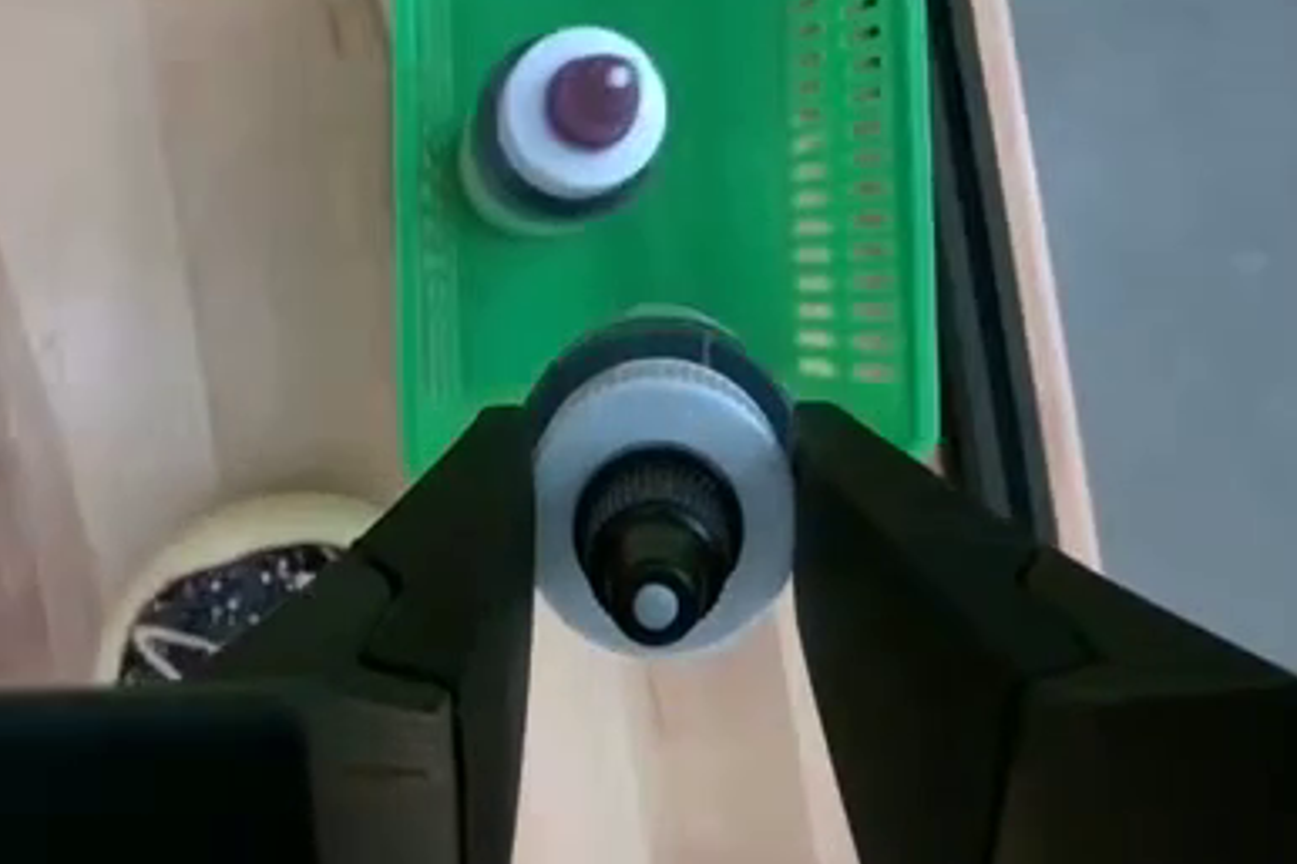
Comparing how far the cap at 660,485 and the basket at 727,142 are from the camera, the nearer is the cap.
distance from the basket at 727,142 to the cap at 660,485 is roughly 19.6 centimetres
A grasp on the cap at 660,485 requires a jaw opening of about 1.5 centimetres.
